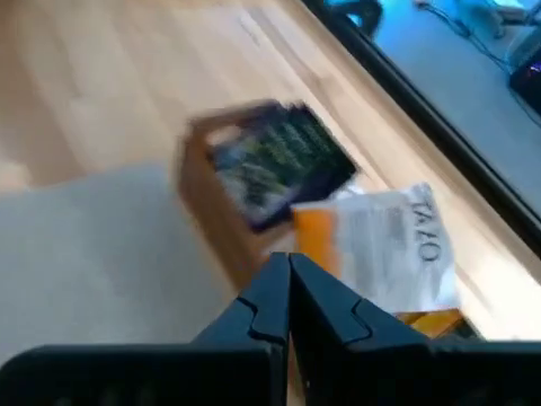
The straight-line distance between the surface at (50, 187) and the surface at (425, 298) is 23.6 centimetres.
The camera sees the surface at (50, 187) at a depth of 23.6 centimetres.
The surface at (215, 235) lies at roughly 23.4 centimetres from the camera.
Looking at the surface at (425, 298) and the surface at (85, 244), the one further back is the surface at (85, 244).
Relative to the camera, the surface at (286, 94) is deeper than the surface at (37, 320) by 17.4 centimetres.
